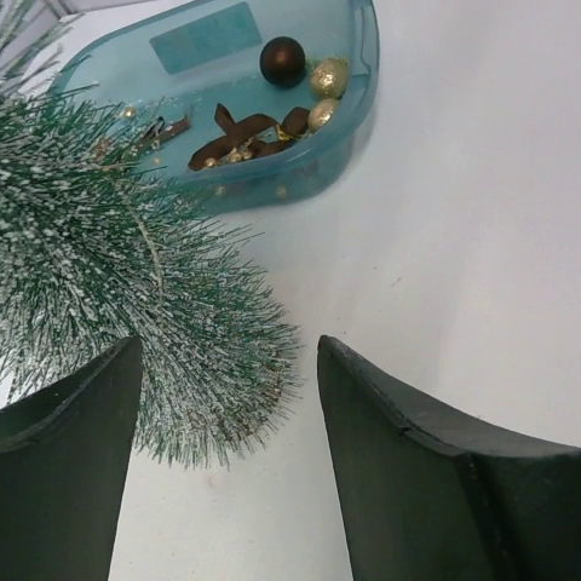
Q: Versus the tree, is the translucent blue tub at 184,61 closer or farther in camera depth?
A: farther
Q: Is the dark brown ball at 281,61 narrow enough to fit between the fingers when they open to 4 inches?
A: yes
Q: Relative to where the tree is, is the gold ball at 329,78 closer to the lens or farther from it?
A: farther
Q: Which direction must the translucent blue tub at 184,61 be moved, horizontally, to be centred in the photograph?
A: right
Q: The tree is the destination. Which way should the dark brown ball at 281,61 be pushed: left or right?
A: left
